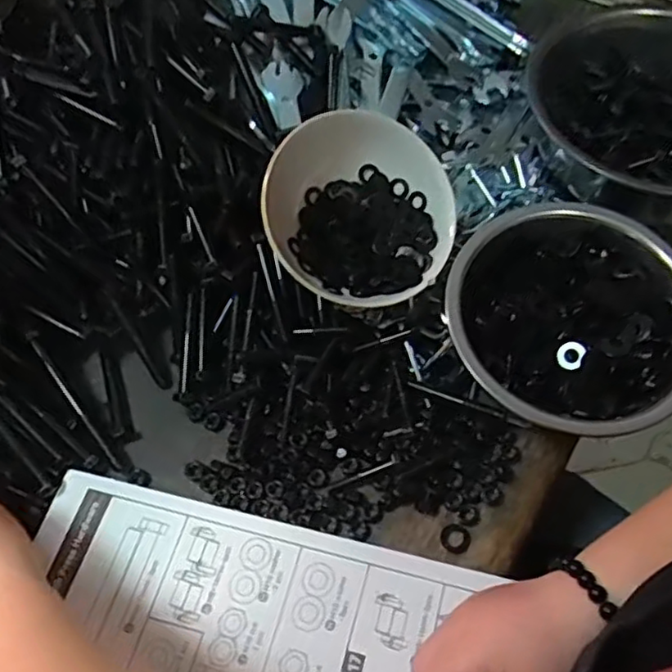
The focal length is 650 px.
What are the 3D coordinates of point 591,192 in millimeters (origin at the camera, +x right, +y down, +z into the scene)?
(217, -121, 544)

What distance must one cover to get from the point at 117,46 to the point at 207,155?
0.314 ft

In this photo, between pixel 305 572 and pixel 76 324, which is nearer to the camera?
pixel 305 572

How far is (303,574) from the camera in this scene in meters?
0.41

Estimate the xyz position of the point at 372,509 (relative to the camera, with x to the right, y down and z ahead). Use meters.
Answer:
(0.025, 0.118, 0.438)

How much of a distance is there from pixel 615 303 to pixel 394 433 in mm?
189

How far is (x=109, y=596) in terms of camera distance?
0.42 m

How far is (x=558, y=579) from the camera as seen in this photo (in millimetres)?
351

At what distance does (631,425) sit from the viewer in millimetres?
400

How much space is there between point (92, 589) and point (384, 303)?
26.3 centimetres

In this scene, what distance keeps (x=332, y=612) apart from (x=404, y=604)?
0.148 ft

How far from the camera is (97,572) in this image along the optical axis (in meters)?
0.42

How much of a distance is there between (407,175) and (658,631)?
13.29 inches

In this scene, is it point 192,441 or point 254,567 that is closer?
point 254,567

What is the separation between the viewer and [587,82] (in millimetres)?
589

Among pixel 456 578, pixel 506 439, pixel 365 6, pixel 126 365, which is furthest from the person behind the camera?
pixel 365 6

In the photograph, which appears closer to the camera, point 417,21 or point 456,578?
point 456,578

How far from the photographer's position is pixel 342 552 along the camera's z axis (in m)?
0.42

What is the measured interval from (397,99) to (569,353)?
304 mm

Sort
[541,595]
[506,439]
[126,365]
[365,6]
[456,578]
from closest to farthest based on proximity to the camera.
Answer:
[541,595]
[456,578]
[506,439]
[126,365]
[365,6]

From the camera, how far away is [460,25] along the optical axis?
24.74 inches

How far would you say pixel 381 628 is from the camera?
1.297 feet

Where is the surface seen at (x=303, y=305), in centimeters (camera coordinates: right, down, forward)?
(-2.3, -2.2, 47.9)
